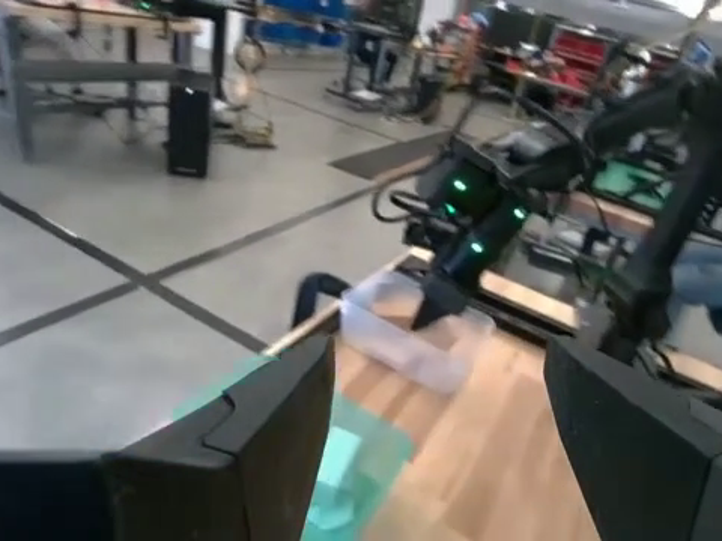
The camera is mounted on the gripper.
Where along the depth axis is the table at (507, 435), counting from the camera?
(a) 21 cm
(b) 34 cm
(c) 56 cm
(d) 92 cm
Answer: c
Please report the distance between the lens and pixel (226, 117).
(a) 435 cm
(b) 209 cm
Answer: a
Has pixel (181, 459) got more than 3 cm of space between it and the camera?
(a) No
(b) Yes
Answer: b
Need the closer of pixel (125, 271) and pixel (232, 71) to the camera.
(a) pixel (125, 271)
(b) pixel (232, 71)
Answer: a
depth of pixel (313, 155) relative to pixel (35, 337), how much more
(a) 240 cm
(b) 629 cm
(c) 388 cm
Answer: a
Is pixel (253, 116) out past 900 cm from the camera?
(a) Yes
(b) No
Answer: b
